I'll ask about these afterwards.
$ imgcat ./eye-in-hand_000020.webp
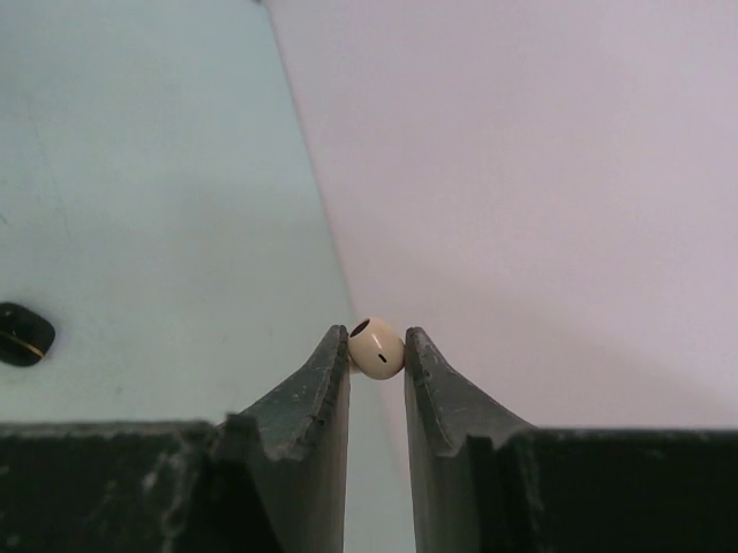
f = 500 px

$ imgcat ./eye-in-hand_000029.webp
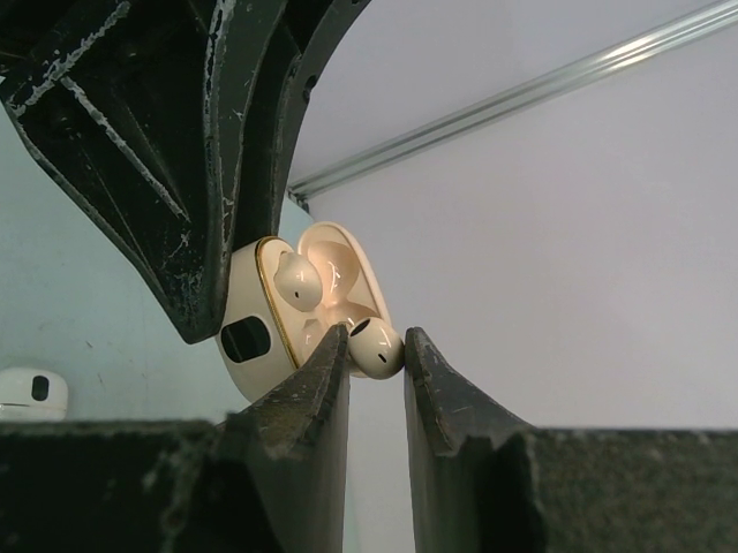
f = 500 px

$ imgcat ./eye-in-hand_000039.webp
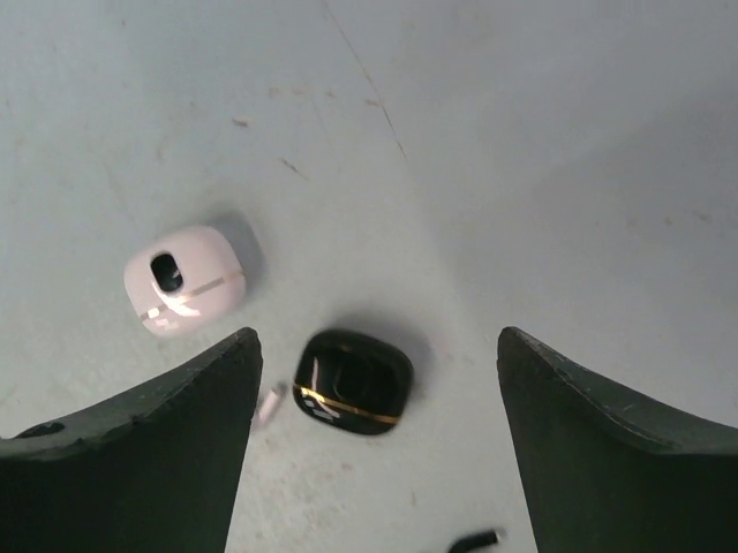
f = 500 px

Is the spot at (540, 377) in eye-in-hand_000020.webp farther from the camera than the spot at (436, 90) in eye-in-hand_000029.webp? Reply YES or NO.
NO
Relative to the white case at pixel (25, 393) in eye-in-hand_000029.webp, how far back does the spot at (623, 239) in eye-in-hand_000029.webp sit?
36.0 cm
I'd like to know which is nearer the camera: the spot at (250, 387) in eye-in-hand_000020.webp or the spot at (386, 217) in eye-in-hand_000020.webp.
the spot at (250, 387) in eye-in-hand_000020.webp
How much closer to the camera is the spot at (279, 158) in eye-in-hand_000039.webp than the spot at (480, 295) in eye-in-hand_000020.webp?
43.3 cm
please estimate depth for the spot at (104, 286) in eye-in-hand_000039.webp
25.3 cm
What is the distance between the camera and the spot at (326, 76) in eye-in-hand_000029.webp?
75.6 cm
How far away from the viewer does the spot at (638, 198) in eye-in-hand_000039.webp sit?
21.7 cm
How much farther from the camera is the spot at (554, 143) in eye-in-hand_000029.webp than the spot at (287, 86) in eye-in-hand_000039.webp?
57.0 cm
